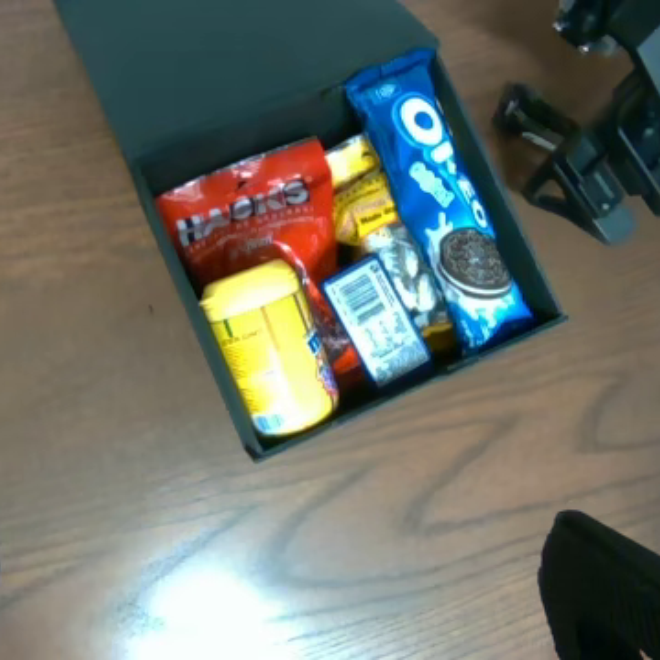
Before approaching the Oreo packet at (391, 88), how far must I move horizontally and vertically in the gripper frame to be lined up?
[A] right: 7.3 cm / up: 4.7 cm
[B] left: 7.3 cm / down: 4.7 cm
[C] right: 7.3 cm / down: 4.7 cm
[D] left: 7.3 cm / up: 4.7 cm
A

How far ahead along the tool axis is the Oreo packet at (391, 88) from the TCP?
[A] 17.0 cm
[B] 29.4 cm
B

